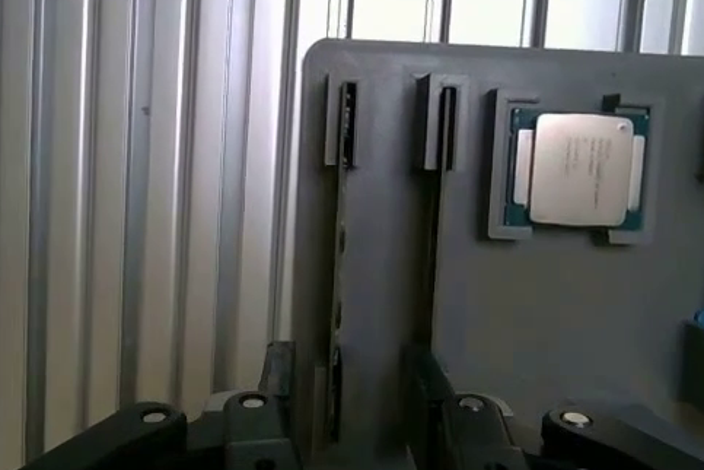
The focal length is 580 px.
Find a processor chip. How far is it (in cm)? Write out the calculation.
Position in the image: (583, 152)
Edges: (583, 114), (583, 225)
Apparent size = 225 - 114 = 111 px
Actual size ≈ 4.2 cm
Distance from the camera = focal length * actual size / apparent size = 580 * 4.2 / 111 = 21.9 cm
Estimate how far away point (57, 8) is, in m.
0.229
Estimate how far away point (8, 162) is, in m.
0.233
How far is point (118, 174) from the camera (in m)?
0.233
